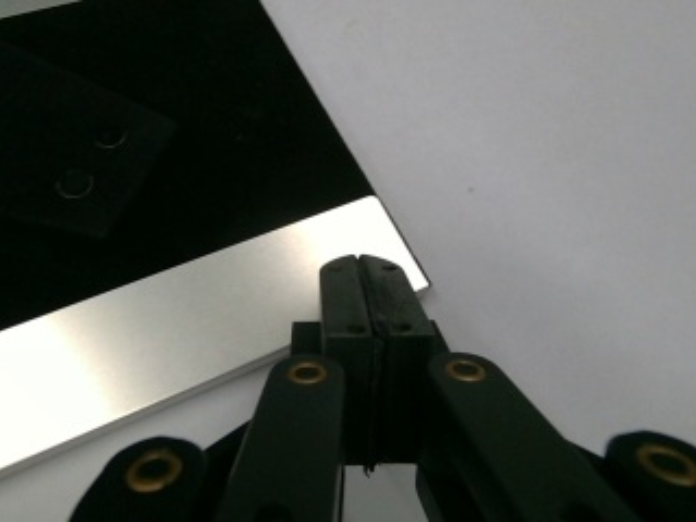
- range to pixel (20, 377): 0.10 meters
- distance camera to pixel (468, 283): 0.12 meters
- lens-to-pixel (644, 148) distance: 0.15 meters
